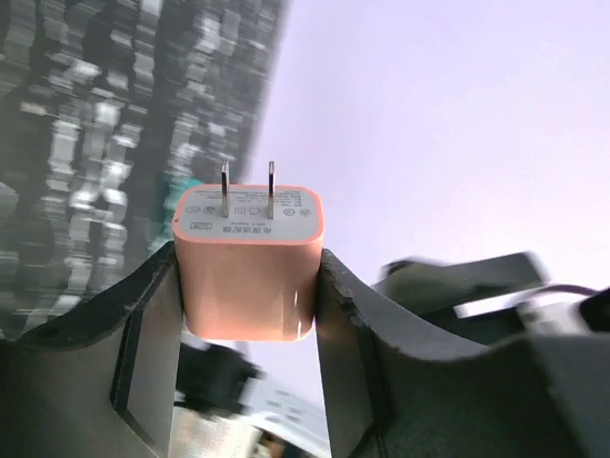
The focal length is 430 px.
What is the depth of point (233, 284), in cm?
12.0
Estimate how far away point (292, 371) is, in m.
0.91
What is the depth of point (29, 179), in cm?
30.6
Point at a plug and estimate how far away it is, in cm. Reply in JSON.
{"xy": [248, 240], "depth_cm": 11.3}
